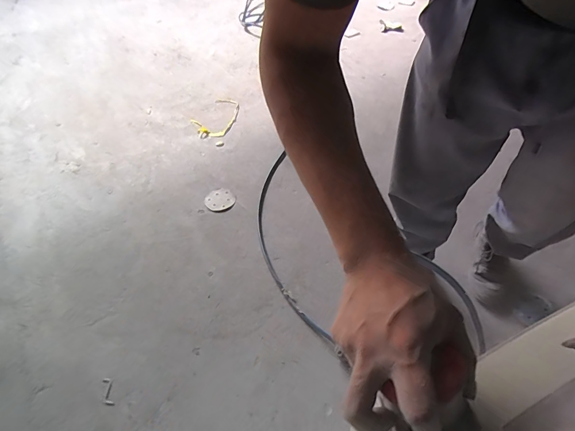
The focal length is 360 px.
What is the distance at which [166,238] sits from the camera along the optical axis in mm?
1240

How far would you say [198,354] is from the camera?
982 mm

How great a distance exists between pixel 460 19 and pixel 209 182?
1066 mm

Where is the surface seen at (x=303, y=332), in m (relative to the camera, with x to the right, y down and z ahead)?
(0.046, 0.326, 0.995)

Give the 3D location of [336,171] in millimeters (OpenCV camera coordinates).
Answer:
(44, -40, 324)

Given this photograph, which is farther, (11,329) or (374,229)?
(11,329)

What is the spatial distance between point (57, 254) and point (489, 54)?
4.299 feet

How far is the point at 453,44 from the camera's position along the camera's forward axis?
509mm

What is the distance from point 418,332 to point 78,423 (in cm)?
96.5

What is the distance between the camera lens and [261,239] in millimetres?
1206

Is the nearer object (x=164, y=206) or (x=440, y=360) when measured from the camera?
(x=440, y=360)

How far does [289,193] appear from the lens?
1333mm

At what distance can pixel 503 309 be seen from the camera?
3.212 feet

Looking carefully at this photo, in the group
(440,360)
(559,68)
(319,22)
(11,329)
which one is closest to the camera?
(440,360)

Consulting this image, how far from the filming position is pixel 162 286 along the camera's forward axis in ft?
3.695

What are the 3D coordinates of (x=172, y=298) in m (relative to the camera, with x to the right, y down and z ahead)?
(-0.354, 0.255, 1.095)

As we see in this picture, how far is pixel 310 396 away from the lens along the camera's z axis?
89.4 cm

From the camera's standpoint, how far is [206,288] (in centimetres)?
110.9

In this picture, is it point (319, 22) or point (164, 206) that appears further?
point (164, 206)

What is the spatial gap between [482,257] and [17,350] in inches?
51.48

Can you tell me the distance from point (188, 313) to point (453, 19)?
3.127ft

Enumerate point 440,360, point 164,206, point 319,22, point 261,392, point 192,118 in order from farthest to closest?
point 192,118, point 164,206, point 261,392, point 319,22, point 440,360

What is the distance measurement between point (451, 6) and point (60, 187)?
1.458m
